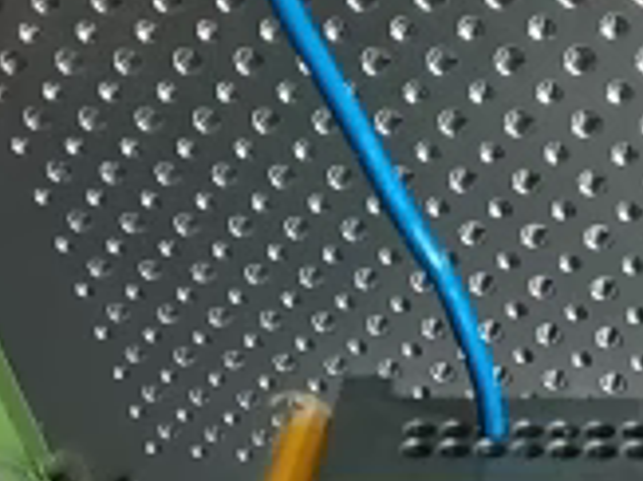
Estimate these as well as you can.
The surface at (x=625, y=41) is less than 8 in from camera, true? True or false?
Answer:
False
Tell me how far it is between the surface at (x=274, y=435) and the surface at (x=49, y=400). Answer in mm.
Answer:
~93 mm
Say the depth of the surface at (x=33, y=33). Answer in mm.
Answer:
~378 mm
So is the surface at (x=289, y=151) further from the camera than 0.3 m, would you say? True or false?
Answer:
True
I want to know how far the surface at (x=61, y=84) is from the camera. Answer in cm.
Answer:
~38.3 cm
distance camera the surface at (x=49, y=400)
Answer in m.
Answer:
~0.486 m
